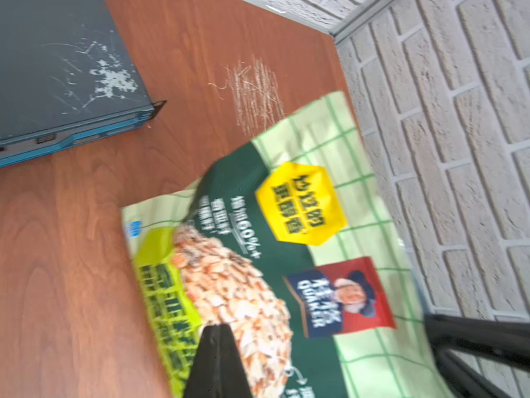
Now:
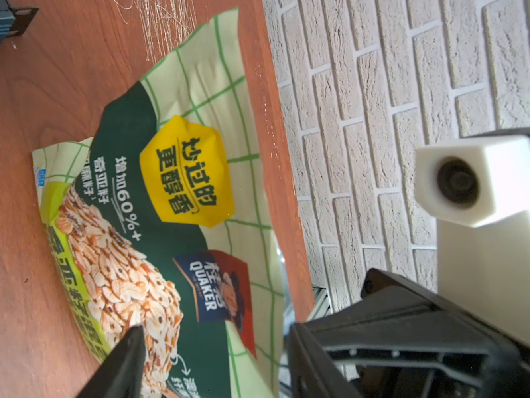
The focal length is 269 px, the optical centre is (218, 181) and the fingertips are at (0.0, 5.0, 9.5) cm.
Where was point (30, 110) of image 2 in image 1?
[156, 170]
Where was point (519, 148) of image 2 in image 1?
out of view
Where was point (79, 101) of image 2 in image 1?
[188, 161]
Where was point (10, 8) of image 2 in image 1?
[151, 103]
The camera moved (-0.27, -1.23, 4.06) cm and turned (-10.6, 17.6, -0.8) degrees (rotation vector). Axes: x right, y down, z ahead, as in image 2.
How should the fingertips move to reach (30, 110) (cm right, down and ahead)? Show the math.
Same point in image 1: (156, 170)
Lens distortion: small
With the camera's turn undone = (156, 170) rotated by (10.6, -17.6, 0.8) degrees = (56, 112)
Shift in x = 56 − 30 = 26 px
Pixels from centre = 56 − 218 = -162 px
Depth = (focal length × move right − pixels from centre × move ahead) / shift = (269 × (-0.27) − (-162) × 4.06) / 26 = (-72.63 − (-657.72)) / 26 = 585.09 / 26 = 22.5 cm
Right of the camera ≈ -15.7 cm
Down from the camera ≈ -5.5 cm
Offset = (right, down, depth) − fingertips = (-15.7, -5.5, 22.5) − (0.0, 5.0, 9.5) = (-15.7, -10.5, 13.0) cm
Between the fingers? no
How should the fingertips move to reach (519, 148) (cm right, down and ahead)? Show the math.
Same point in image 1: out of view, so can't triangulate
Depth ≈ 10.3 cm
Right of the camera = (x − centre x) × depth / focal length = (519 − 218) × 10.3 / 269 = 11.5 cm
Down from the camera = (y − centre y) × depth / focal length = (148 − 181) × 10.3 / 269 = -1.3 cm
Offset = (right, down, depth) − fingertips = (11.5, -1.3, 10.3) − (0.0, 5.0, 9.5) = (11.5, -6.3, 0.8) cm
Between the fingers? no
